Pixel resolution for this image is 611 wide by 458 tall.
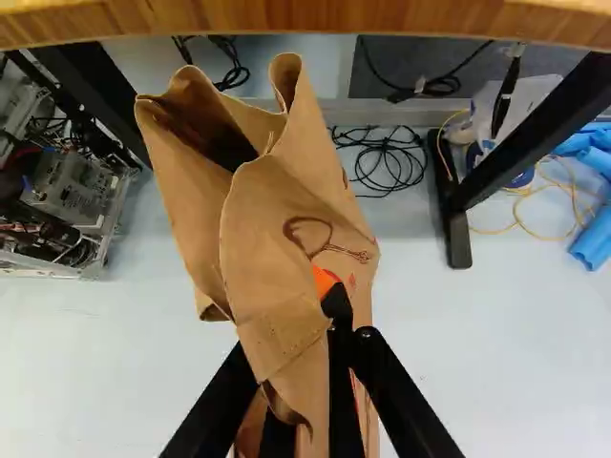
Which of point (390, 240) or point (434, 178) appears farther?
point (434, 178)

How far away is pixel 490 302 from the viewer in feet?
2.467

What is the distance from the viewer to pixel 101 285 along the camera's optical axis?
29.91 inches

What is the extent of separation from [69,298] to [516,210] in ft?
5.395

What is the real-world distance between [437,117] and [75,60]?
1.103 metres

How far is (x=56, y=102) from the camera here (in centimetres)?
56.0

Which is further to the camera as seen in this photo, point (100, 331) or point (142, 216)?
point (142, 216)

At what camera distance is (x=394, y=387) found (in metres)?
0.097

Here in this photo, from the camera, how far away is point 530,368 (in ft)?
2.244

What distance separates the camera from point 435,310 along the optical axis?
74.2 centimetres

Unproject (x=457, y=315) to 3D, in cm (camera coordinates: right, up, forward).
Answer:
(46.8, -25.2, 73.8)

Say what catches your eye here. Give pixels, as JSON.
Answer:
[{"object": "paper bag", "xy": [295, 223]}]

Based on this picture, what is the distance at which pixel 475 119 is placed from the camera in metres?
0.767

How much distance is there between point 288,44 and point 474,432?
1290 mm

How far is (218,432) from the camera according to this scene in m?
0.087

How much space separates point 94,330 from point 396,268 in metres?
1.012

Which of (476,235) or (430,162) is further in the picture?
(430,162)

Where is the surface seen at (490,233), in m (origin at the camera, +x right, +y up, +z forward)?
(0.652, 0.018, 0.837)
